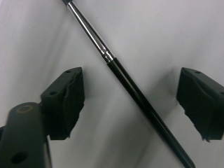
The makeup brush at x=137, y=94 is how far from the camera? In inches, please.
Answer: 4.2 inches.
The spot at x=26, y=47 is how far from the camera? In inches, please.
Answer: 4.1 inches.
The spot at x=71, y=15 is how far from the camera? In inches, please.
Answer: 3.9 inches.
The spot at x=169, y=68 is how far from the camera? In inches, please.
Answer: 4.1 inches.
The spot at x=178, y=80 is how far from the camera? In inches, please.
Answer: 4.0 inches.
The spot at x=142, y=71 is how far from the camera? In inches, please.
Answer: 4.1 inches.
